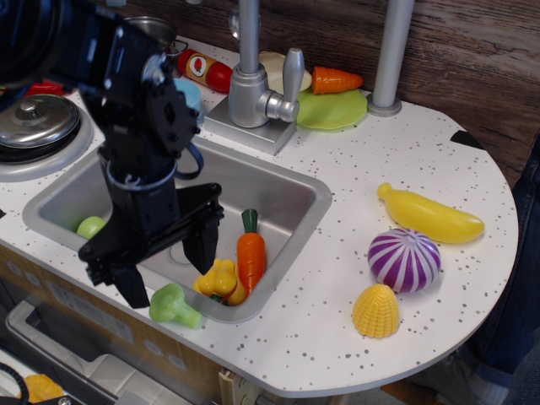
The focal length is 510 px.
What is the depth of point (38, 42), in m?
0.173
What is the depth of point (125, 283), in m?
0.328
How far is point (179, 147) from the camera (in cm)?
29.1
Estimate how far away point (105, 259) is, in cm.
32.1
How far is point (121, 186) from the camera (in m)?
0.289
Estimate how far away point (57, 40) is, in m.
0.175
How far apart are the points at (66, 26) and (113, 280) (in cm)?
19.3
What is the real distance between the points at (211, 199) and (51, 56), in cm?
18.1
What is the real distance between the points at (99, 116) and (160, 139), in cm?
4.0
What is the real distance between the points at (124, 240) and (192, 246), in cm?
6.7
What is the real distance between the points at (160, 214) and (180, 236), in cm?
3.8
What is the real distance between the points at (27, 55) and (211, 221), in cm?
19.3
